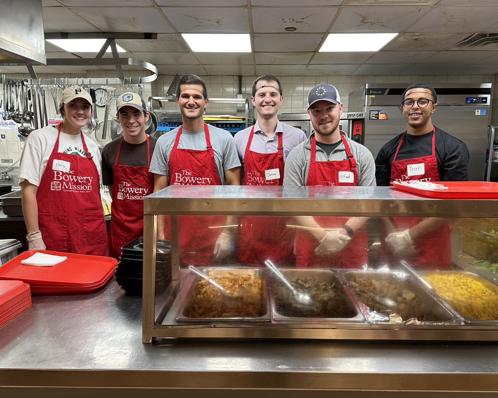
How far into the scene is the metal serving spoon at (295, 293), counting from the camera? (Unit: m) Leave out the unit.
1.54
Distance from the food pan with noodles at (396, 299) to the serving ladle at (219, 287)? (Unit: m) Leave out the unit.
0.64
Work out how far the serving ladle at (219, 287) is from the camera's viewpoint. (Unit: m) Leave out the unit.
1.54
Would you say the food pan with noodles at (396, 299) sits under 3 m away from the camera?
Yes
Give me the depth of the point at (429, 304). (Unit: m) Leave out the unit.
1.51
